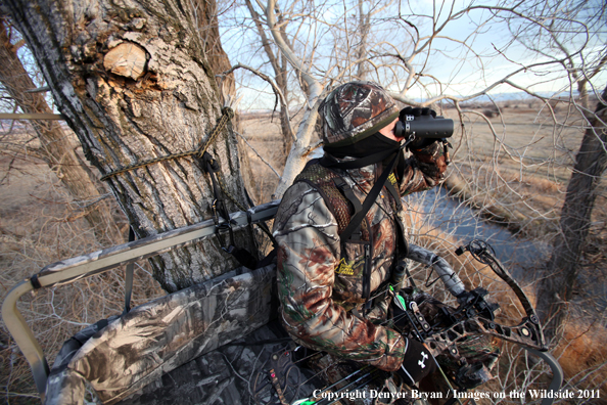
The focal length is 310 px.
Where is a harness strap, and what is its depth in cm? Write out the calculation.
Location: (370, 197)
Edges: (342, 239), (404, 144)
Size in pixels = sqrt((404 - 342)^2 + (239 - 144)^2) = 113 px
Physical size: about 32.2 cm
Distance = focal length * physical size / size in pixels = 310 * 32.2 / 113 = 88.3 cm
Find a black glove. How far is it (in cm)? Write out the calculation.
Location: (417, 362)
Edges: (416, 381), (418, 342)
Size in pixels = sqrt((418 - 416)^2 + (381 - 342)^2) = 39 px
Physical size: about 11.2 cm
Distance = focal length * physical size / size in pixels = 310 * 11.2 / 39 = 89.0 cm
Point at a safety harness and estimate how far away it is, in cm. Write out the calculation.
Location: (353, 206)
Edges: (338, 161), (369, 306)
Size in pixels = sqrt((369 - 338)^2 + (306 - 161)^2) = 148 px
Physical size: about 41.2 cm
Distance = focal length * physical size / size in pixels = 310 * 41.2 / 148 = 86.3 cm
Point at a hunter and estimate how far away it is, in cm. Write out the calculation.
Location: (344, 248)
Edges: (342, 356), (367, 82)
Size in pixels = sqrt((367 - 342)^2 + (356 - 82)^2) = 275 px
Physical size: about 76.9 cm
Distance = focal length * physical size / size in pixels = 310 * 76.9 / 275 = 86.7 cm
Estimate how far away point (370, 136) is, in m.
0.874
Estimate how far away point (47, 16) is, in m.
0.659
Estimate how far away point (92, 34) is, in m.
0.666
